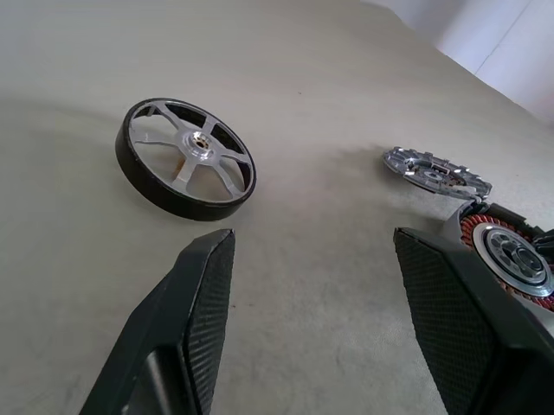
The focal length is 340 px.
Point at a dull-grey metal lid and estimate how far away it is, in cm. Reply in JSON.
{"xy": [434, 173], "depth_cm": 30.1}
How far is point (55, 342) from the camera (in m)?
0.136
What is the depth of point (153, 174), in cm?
17.8
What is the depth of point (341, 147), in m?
0.307
